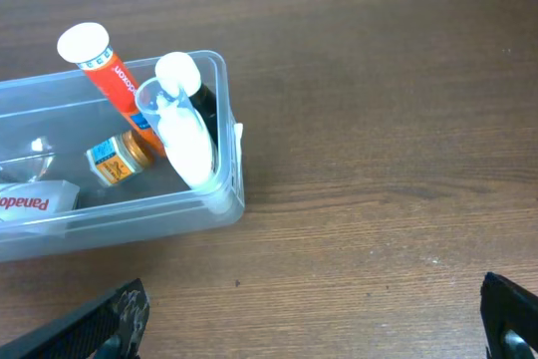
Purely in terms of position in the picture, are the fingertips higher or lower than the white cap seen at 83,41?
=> lower
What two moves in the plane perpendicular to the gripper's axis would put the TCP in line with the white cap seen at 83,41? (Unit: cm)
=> 15.6 left, 6.5 up
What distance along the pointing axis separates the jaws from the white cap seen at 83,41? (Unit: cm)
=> 17.4
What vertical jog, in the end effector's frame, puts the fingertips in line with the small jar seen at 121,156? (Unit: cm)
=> 3.4 down
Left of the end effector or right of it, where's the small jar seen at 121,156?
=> left
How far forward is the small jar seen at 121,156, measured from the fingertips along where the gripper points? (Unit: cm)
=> 20.8
